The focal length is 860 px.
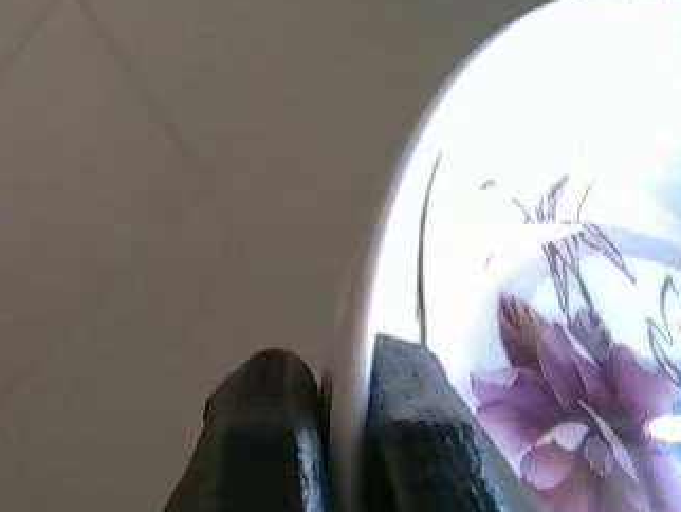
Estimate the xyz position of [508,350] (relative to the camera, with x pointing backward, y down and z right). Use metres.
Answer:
(-0.137, 0.015, 0.026)

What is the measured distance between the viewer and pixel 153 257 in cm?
54.5

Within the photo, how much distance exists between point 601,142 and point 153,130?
43.1cm

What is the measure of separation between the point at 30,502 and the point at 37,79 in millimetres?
302

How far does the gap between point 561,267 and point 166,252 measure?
41.6cm

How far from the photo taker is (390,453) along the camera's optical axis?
0.230ft

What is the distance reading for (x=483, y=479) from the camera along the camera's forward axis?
0.07 meters

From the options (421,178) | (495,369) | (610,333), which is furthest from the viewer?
(610,333)

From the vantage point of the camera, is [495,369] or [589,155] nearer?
[495,369]

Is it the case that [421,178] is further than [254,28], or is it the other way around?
[254,28]

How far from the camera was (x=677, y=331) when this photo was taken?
0.546 ft

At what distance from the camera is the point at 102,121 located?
0.57 metres

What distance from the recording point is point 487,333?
0.445 feet

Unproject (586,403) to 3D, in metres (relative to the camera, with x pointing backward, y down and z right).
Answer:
(-0.142, 0.024, 0.039)

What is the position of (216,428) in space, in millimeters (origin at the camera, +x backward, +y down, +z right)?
(-74, 15, -11)

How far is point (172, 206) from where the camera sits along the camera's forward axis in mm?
542

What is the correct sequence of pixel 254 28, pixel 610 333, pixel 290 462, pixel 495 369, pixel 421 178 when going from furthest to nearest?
pixel 254 28
pixel 610 333
pixel 495 369
pixel 421 178
pixel 290 462

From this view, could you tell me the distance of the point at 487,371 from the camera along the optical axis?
0.432ft

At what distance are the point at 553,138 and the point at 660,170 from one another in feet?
0.11

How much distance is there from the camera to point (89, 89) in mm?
577

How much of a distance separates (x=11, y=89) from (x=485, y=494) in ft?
2.02

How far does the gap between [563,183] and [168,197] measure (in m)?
0.42
